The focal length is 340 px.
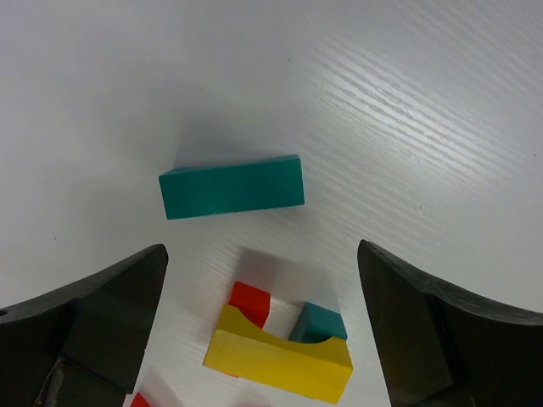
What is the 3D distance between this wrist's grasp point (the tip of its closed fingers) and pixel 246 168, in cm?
4.5

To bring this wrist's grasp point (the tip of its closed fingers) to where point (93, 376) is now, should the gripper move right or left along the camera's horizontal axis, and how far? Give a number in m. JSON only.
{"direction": "left", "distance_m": 0.043}

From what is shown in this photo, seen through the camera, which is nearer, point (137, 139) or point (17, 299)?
point (137, 139)

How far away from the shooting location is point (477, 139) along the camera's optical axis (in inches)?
7.50

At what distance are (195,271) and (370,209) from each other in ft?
0.381

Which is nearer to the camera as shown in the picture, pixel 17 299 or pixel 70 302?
pixel 70 302

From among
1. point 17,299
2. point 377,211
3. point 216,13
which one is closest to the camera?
point 216,13

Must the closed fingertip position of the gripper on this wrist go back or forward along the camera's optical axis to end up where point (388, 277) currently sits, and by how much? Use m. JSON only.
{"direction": "back", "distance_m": 0.039}

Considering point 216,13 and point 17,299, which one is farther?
point 17,299

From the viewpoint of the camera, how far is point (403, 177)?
0.646ft

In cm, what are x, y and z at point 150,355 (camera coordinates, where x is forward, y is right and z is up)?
(23.3, -8.6, -10.5)

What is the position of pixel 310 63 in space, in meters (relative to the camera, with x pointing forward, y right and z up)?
(0.182, 0.021, 0.078)

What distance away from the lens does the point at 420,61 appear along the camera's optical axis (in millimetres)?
181

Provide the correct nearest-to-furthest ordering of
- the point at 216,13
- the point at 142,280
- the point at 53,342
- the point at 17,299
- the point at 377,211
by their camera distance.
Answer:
the point at 53,342
the point at 142,280
the point at 216,13
the point at 377,211
the point at 17,299

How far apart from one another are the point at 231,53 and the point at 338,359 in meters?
0.175

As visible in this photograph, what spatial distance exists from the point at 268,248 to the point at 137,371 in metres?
0.107

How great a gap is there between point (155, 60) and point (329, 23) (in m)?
0.096

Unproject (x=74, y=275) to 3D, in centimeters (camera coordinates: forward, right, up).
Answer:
(21.7, -13.0, -4.6)

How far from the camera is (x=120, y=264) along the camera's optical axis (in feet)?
0.374

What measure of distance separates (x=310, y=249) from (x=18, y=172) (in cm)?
18.3

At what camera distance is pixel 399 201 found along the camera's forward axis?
0.658 ft

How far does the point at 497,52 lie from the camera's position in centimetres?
17.9

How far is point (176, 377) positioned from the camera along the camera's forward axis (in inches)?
9.33

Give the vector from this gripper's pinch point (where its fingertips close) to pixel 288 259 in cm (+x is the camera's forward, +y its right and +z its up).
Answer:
(6.2, 1.5, -1.4)

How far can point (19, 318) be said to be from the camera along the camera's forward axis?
69 millimetres

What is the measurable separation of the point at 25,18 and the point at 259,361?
221 millimetres

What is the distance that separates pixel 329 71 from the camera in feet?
0.599
